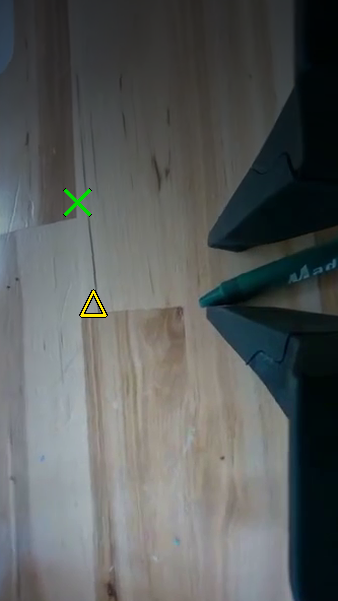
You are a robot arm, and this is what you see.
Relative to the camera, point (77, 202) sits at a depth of 114 mm.
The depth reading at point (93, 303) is 112 mm.
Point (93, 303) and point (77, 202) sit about 35 mm from each other.
